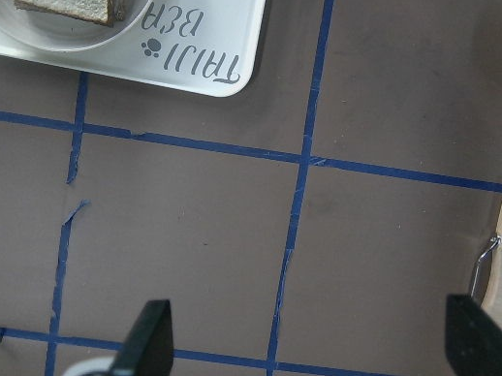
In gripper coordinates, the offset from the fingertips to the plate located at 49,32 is 10 inches left, 5 inches up and 13 inches forward.
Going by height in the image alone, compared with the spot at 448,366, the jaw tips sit higher.
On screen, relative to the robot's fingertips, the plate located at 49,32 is higher.
